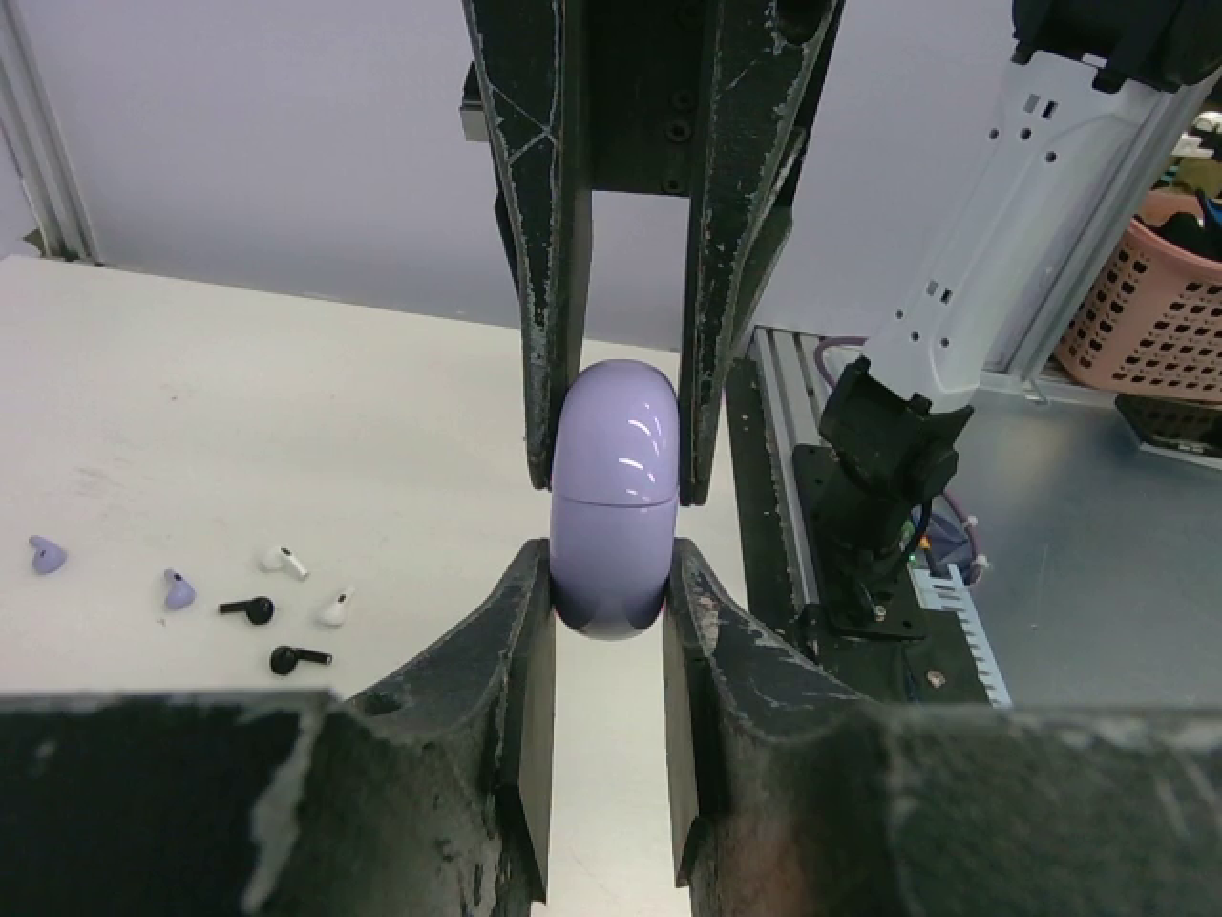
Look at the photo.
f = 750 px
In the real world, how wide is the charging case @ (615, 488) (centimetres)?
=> I'd say 2 centimetres.
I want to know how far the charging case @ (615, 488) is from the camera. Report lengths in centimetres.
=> Roughly 11 centimetres from the viewpoint.
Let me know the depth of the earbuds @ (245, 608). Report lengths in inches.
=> Maybe 18 inches.
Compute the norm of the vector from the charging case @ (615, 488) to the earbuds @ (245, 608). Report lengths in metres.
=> They're about 0.41 metres apart.
